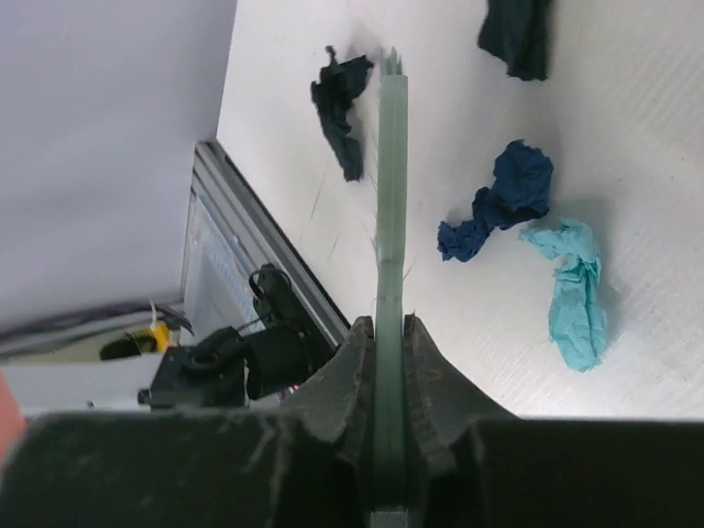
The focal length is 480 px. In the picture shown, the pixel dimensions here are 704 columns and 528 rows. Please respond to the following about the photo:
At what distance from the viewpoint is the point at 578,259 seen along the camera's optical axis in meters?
0.23

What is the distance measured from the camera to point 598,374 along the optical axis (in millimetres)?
239

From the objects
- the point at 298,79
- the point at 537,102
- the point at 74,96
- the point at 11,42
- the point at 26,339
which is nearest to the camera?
the point at 537,102

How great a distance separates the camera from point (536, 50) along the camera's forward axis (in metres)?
0.23

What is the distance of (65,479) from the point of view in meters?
0.03

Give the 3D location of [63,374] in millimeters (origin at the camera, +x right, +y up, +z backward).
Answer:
(-227, -88, -395)

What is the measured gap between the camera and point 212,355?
0.41 metres

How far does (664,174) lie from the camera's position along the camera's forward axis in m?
0.20

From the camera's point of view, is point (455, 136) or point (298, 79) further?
point (298, 79)

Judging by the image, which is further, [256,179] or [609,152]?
[256,179]

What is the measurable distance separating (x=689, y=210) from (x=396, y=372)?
0.17 m

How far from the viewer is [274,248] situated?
20.03 inches

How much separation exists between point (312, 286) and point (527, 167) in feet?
0.89

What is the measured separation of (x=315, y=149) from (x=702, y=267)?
308mm

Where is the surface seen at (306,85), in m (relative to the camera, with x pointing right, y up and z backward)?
(-0.038, 0.153, -0.412)

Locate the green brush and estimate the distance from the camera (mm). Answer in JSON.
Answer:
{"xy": [392, 165], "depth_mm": 130}

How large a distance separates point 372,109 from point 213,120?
1.087ft

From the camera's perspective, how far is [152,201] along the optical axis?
0.65 meters
